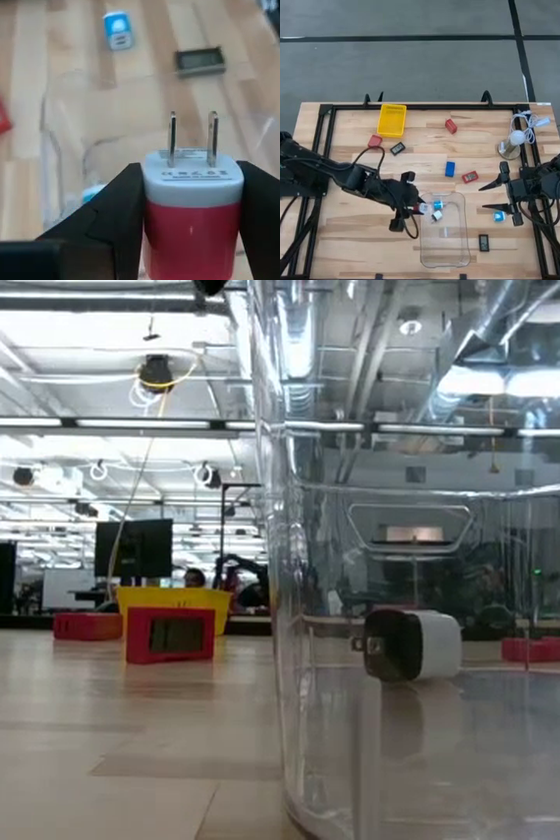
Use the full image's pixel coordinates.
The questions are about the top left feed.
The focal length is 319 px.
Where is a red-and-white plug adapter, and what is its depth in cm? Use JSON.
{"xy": [192, 222], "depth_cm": 8.8}
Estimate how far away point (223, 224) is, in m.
0.09
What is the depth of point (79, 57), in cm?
42.8
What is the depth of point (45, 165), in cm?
34.4
